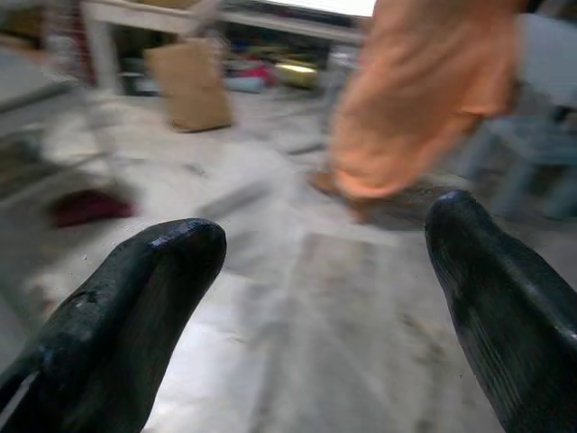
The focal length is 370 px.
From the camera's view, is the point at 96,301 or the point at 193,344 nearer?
the point at 96,301

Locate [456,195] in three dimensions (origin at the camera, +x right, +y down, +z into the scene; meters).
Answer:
(0.046, -0.005, 0.099)

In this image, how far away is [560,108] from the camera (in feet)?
3.579

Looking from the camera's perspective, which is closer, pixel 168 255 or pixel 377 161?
pixel 168 255

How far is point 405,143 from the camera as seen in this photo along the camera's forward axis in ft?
3.306

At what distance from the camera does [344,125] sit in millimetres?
1056

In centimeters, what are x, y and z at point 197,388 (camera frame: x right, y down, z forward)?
(-19.4, 37.9, 78.5)

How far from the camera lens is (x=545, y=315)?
60mm

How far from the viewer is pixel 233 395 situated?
78.4cm

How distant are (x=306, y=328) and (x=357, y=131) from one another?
554 millimetres

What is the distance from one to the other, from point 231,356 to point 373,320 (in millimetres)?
366

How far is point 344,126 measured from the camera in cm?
105.8

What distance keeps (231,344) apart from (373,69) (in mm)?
759

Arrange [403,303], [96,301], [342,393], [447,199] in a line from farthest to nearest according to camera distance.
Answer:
[403,303]
[342,393]
[447,199]
[96,301]

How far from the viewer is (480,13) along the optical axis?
2.743 feet

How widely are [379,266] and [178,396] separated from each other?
0.623 metres

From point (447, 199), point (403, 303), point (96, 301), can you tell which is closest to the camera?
point (96, 301)

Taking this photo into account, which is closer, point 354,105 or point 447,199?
point 447,199

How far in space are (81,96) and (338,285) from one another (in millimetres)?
818

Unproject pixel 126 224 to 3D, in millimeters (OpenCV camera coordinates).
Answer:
(-479, 35, 1083)

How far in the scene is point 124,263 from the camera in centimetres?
6.5

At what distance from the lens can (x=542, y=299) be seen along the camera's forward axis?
61mm

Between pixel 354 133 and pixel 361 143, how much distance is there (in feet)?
0.111
